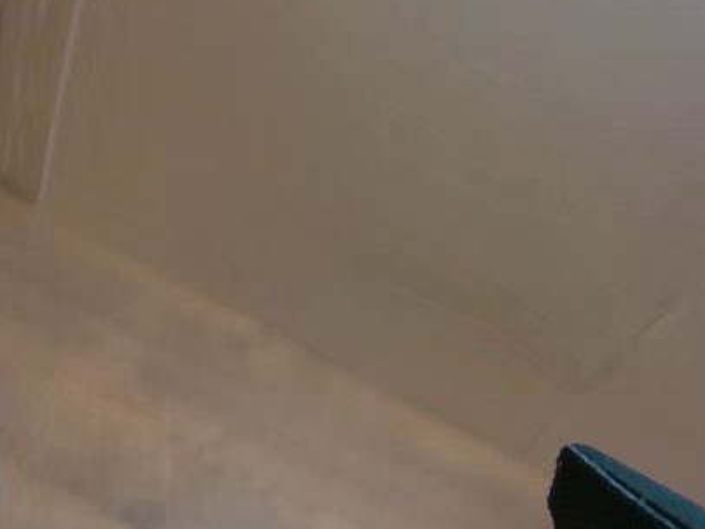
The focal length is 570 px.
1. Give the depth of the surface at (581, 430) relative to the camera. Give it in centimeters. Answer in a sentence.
The camera is separated from the surface at (581, 430) by 84.4 centimeters.
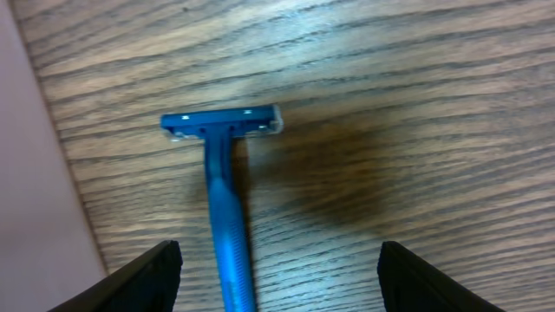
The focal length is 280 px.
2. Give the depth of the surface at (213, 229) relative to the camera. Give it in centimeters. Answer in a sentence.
The camera is separated from the surface at (213, 229) by 10.0 centimeters.
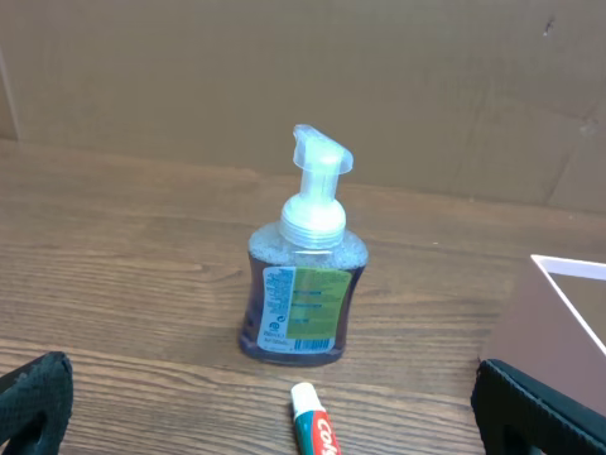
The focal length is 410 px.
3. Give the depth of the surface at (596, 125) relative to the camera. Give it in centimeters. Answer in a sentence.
The camera is separated from the surface at (596, 125) by 58.0 centimeters.
